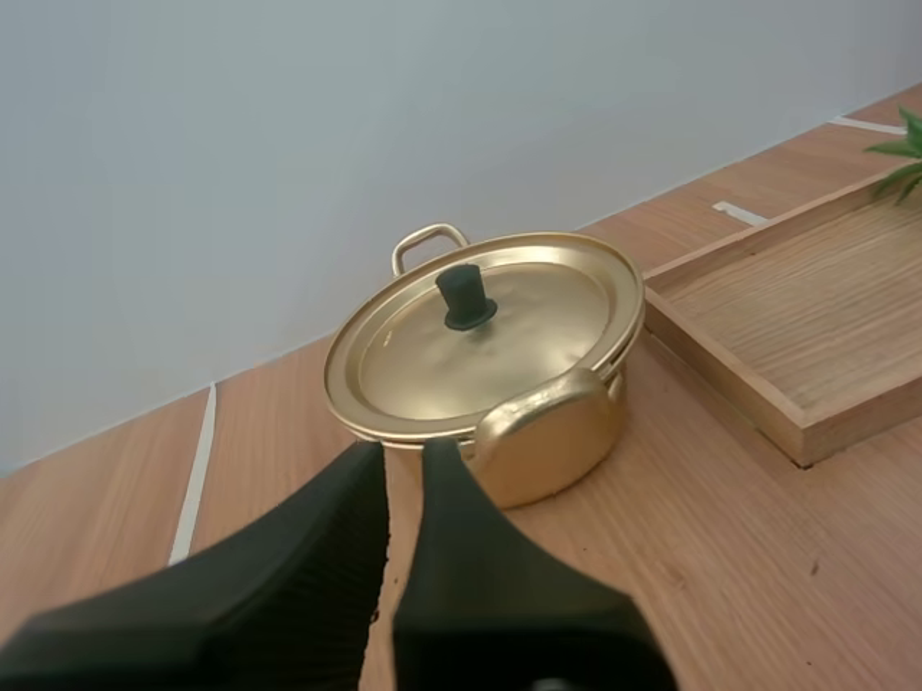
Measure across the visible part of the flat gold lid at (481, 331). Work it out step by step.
Actual size ≈ 16.6 cm
Edge pixels: (330, 404), (629, 261)
Size in the image = √((629 - 330)² + (404 - 261)²) = 331 px
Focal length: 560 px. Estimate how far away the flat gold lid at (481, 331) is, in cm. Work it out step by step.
Distance = focal length · actual size / size in the image = 560 · 16.6 / 331 = 28.1 cm
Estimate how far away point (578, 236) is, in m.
0.323
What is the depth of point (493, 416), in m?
0.198
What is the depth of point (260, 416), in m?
0.423
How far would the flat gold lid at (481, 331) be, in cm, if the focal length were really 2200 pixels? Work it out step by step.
Distance = focal length · actual size / size in the image = 2200 · 16.6 / 331 = 110.3 cm
